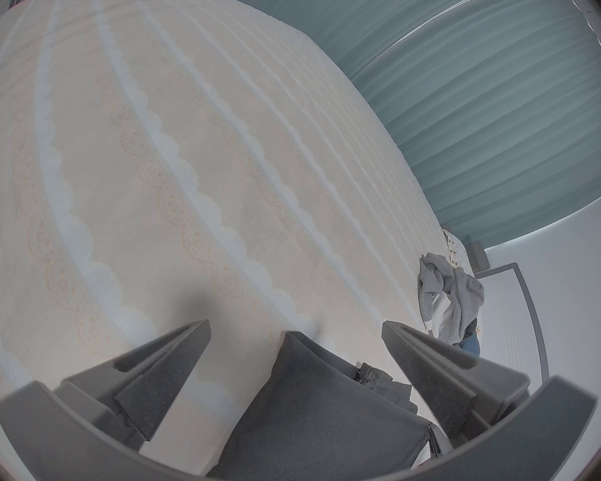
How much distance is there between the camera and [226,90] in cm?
16.1

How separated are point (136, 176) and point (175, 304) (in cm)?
8.1

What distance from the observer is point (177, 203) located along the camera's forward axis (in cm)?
10.3

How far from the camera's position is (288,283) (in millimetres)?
142

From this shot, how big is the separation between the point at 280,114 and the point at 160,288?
23.5 centimetres

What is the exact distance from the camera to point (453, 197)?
1.180 metres

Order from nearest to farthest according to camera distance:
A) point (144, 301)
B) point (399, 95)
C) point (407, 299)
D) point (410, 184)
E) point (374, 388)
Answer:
point (144, 301) < point (374, 388) < point (407, 299) < point (410, 184) < point (399, 95)

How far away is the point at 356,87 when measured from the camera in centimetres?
106.9

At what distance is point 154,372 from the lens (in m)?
0.045

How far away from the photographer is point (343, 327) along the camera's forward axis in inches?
6.57

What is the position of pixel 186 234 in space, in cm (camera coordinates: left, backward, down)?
(6.9, -10.2, -0.3)

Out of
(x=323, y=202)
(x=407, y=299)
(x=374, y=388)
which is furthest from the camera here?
(x=407, y=299)

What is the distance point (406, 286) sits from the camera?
303mm

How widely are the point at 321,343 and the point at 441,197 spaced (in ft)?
5.187

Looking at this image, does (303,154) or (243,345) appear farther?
(303,154)

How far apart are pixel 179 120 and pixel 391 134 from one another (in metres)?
1.441

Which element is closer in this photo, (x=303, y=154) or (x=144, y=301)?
(x=144, y=301)

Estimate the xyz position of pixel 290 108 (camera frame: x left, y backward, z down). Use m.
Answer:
(0.014, -0.234, -0.190)

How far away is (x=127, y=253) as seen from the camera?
76 millimetres

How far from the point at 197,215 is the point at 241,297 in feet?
0.195

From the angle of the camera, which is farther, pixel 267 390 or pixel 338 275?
pixel 338 275

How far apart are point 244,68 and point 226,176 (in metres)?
0.205

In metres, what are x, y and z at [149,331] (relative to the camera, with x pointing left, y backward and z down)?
(0.076, -0.073, 0.047)
